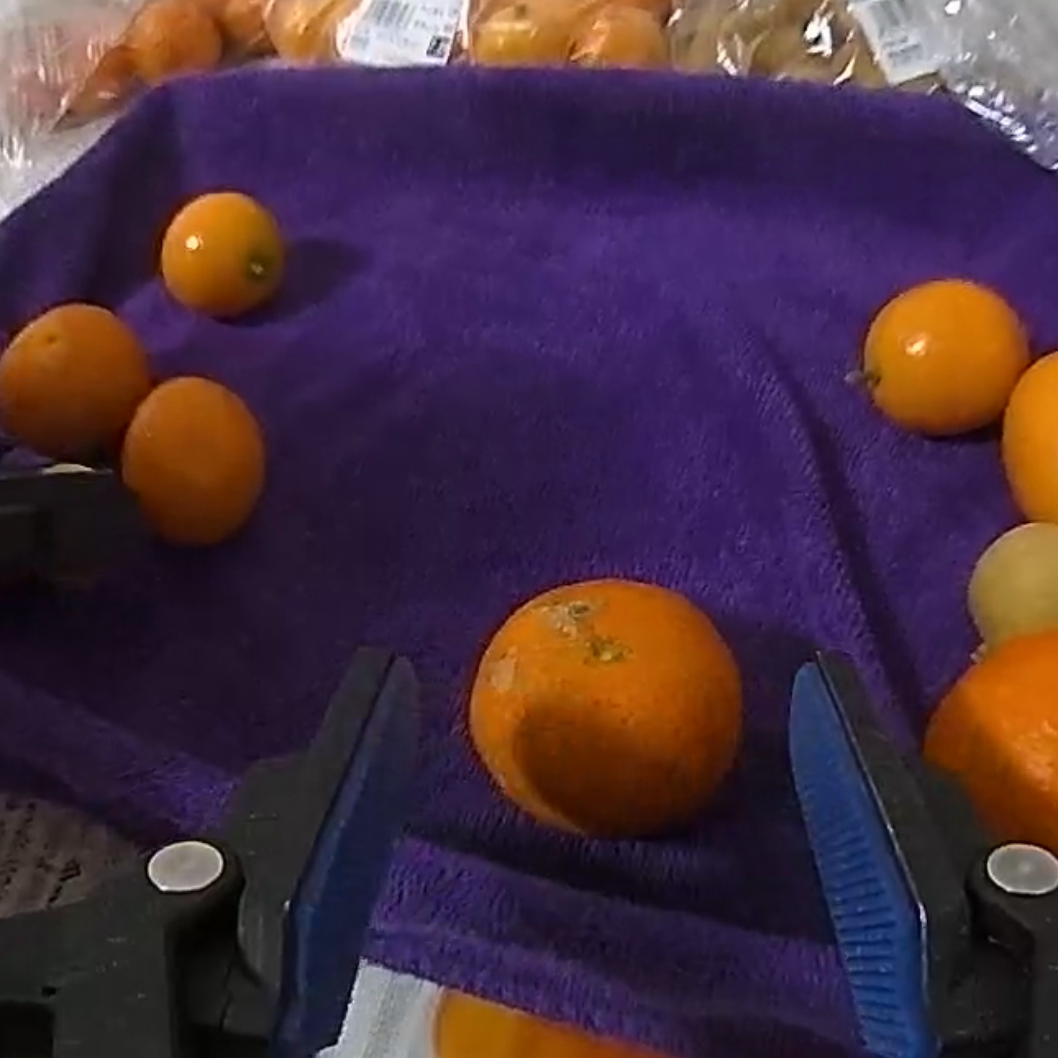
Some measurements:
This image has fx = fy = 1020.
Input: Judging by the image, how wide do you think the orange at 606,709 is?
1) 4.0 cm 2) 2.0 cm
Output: 1) 4.0 cm
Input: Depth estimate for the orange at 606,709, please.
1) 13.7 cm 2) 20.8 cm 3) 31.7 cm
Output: 1) 13.7 cm
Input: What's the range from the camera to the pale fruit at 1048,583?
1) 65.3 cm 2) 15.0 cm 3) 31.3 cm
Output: 2) 15.0 cm
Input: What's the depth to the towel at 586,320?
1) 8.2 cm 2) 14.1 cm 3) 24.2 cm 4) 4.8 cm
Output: 3) 24.2 cm
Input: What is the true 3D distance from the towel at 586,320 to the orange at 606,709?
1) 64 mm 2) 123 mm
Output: 2) 123 mm
